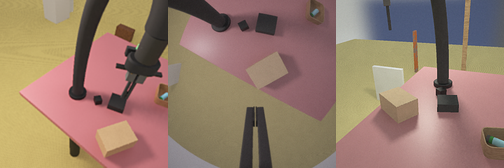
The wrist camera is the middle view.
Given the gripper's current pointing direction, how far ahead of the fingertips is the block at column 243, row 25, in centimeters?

About 27.0 centimeters

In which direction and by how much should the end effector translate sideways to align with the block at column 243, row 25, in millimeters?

43 millimeters to the left

